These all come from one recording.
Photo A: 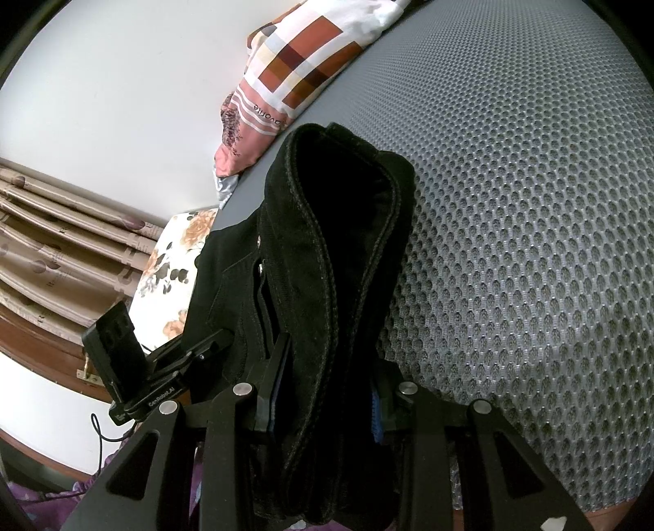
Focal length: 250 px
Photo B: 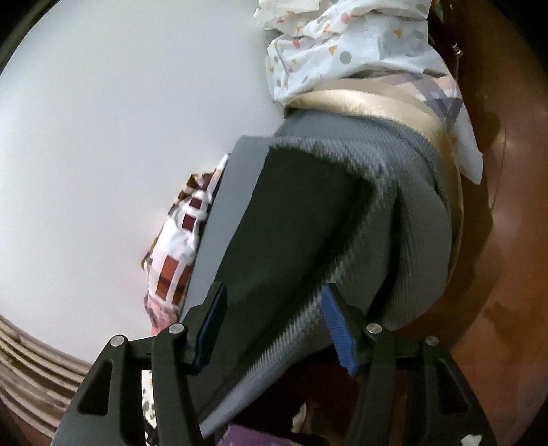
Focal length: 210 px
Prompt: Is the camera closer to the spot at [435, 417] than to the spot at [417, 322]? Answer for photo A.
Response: Yes

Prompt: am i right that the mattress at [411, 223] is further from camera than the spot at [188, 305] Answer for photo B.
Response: No

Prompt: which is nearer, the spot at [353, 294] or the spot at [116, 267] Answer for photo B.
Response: spot at [353, 294]

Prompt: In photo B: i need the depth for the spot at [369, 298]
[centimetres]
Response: 16.2

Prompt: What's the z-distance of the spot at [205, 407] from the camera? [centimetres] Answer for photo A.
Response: 7.1

